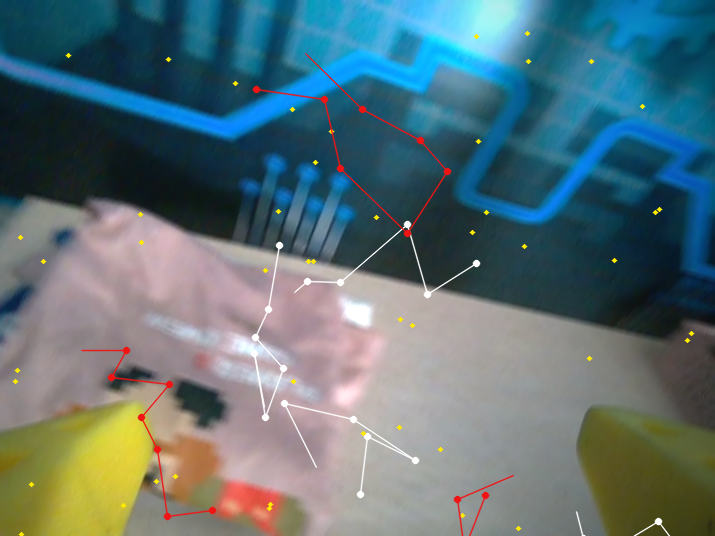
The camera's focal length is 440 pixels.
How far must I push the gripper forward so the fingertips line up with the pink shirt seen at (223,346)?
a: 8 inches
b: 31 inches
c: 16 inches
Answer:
a: 8 inches
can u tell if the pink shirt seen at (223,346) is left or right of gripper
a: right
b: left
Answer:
b: left
